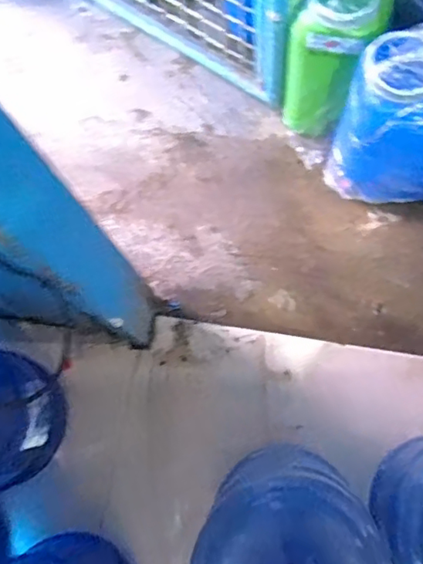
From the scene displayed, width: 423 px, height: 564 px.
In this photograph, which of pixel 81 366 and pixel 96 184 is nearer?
pixel 81 366

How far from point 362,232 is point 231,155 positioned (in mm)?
360

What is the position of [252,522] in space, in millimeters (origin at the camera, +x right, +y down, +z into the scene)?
(55, 322, 776)

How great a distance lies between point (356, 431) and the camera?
1177 mm

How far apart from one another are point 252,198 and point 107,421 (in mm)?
590

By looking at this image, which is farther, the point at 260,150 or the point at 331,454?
the point at 260,150

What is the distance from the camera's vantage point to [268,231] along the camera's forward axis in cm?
130.4

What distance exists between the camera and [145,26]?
1.42 m

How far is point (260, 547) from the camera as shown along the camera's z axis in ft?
2.50

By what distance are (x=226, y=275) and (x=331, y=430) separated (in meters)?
0.41

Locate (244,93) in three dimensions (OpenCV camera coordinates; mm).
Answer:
(83, -470, 1401)

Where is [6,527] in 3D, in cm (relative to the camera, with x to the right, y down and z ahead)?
(-39.0, 46.9, 113.8)

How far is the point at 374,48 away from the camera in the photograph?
36.54 inches

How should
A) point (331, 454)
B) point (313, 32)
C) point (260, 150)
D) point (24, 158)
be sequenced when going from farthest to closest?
point (260, 150) → point (331, 454) → point (313, 32) → point (24, 158)

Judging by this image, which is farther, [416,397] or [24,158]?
[416,397]

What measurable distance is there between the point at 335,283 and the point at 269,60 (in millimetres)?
506

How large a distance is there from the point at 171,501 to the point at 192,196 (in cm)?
68.4

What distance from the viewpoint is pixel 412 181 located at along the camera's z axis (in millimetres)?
1143

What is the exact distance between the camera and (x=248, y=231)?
1309 millimetres

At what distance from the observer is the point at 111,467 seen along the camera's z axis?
1.22m

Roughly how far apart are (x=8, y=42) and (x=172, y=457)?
1190 millimetres

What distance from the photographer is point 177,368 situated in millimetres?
1228

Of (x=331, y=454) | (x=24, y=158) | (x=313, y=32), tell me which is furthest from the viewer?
(x=331, y=454)
